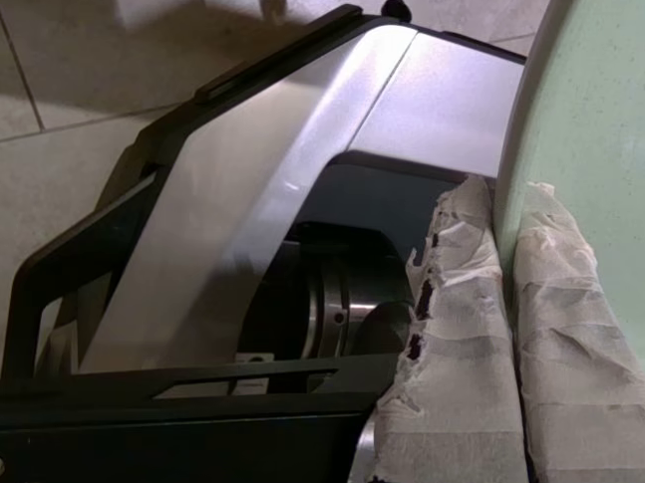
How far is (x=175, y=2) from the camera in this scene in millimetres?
599

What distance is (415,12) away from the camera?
2.178 feet

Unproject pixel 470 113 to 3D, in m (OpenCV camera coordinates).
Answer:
(0.105, -0.092, 0.449)

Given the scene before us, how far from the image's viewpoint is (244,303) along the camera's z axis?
17.41 inches

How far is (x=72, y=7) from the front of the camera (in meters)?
0.577

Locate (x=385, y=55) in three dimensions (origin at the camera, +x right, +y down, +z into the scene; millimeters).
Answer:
(42, -120, 417)

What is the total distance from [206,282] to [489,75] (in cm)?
23.9

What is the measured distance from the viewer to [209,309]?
43.8cm

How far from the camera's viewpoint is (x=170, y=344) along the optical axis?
442mm

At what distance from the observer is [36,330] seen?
1.506 ft

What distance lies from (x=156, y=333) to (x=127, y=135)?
0.248 meters

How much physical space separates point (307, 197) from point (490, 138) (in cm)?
14.2

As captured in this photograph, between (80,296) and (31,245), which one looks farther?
(31,245)

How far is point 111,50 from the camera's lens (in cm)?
59.5

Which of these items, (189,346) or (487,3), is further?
(487,3)

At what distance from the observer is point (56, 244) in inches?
16.67

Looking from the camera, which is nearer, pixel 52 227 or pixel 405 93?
pixel 405 93

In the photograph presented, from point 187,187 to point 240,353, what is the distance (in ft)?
0.428

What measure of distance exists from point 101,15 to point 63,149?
0.119 m

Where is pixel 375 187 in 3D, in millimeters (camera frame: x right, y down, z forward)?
(38, -37, 444)

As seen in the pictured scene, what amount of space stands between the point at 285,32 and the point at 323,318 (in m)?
0.288
